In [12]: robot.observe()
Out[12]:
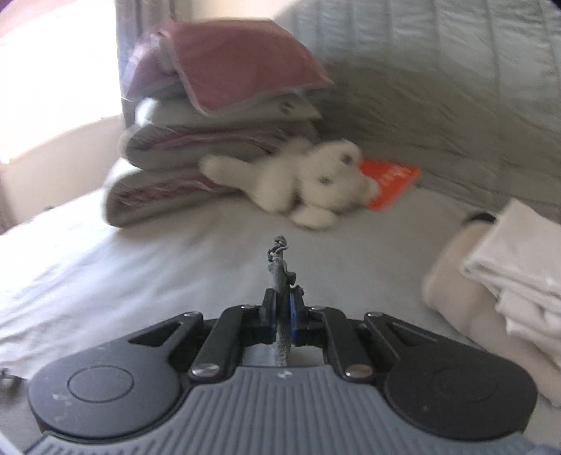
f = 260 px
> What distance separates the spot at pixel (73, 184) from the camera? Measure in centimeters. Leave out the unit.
167.6
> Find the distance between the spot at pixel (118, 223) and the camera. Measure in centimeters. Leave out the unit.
53.5
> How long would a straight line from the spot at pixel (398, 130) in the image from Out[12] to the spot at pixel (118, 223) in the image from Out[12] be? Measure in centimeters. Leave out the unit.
68.6
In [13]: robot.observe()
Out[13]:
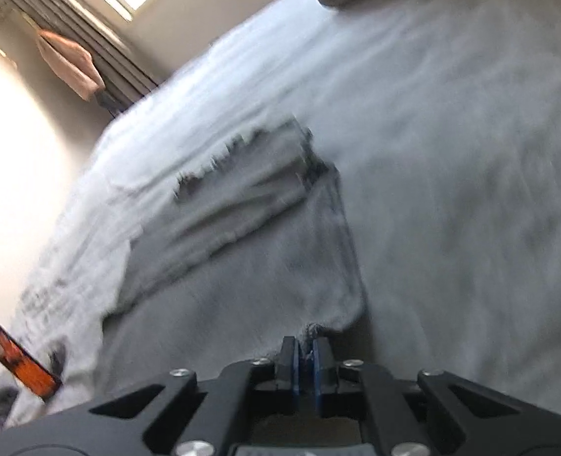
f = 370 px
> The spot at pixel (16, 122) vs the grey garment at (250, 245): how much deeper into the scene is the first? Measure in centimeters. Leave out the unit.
160.0
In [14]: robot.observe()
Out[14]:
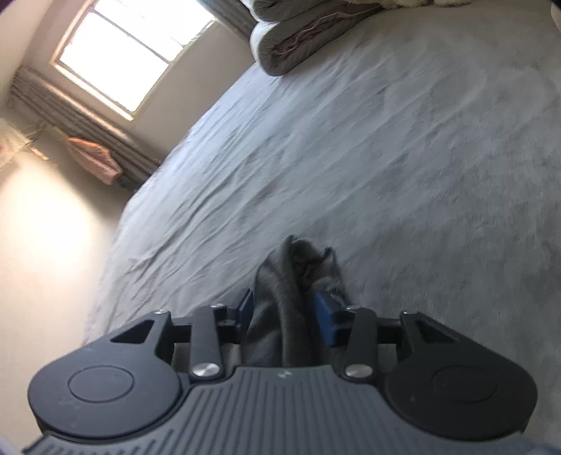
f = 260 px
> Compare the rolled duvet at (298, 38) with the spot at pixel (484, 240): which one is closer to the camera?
spot at pixel (484, 240)
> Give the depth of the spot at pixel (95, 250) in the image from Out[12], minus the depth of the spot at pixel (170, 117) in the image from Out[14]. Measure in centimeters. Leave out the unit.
-170.3
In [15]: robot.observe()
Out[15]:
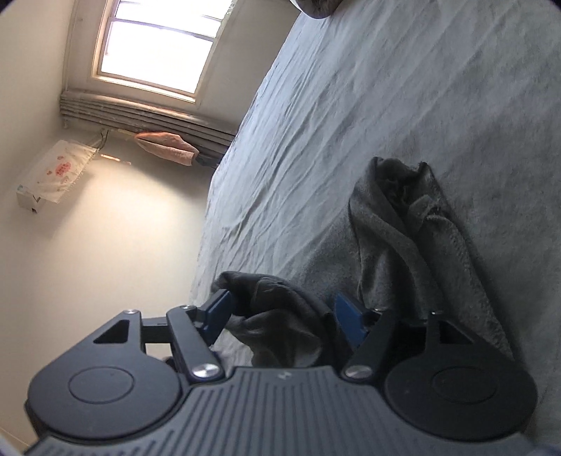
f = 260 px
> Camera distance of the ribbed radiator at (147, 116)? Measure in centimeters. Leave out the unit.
221.0
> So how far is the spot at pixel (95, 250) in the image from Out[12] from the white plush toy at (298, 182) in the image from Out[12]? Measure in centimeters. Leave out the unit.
44.4
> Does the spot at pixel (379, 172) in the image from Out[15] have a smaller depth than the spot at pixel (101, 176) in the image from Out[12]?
Yes.
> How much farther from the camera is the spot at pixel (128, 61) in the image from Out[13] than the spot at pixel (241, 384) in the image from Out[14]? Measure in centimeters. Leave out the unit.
228.1
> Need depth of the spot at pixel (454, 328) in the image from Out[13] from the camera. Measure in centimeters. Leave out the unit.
17.3
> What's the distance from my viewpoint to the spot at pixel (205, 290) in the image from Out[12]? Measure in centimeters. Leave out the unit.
30.6
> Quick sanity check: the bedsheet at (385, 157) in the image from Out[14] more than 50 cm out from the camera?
No.
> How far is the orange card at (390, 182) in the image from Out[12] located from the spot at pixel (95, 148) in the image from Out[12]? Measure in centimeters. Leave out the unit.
227.3
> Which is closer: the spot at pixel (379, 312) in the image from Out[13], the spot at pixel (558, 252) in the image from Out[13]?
spot at pixel (558, 252) in the image from Out[13]
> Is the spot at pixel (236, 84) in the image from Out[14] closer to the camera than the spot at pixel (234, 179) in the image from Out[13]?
No.
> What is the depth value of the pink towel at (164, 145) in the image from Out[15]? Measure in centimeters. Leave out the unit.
233.3
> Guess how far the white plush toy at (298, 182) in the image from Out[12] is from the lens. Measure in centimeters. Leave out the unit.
44.8
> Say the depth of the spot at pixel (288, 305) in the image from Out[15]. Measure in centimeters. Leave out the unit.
14.7
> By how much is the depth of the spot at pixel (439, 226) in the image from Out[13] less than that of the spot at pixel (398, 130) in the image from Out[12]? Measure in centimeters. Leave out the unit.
30.1
